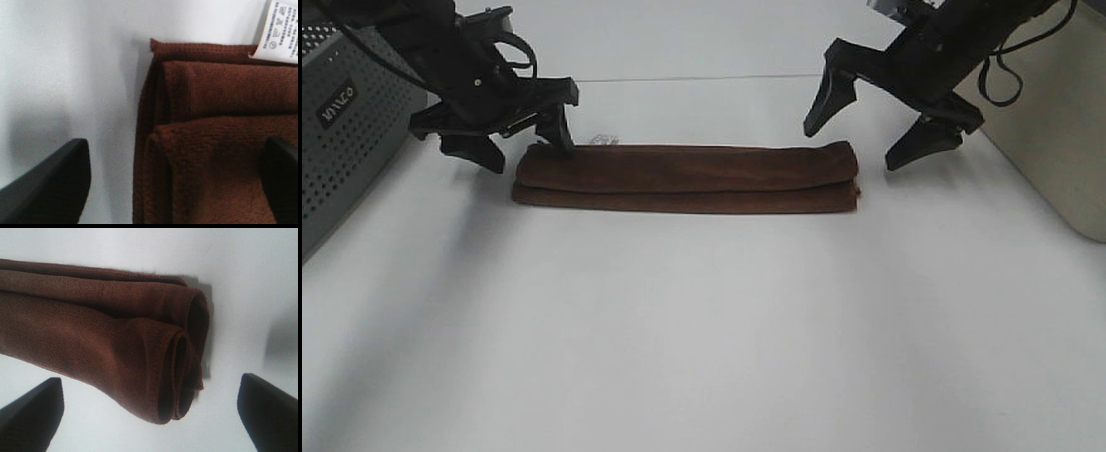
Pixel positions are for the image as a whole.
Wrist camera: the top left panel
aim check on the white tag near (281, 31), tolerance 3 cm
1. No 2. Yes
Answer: 1
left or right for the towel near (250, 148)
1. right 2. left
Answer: 1
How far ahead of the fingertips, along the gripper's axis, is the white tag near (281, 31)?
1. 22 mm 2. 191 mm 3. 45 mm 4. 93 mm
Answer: 3
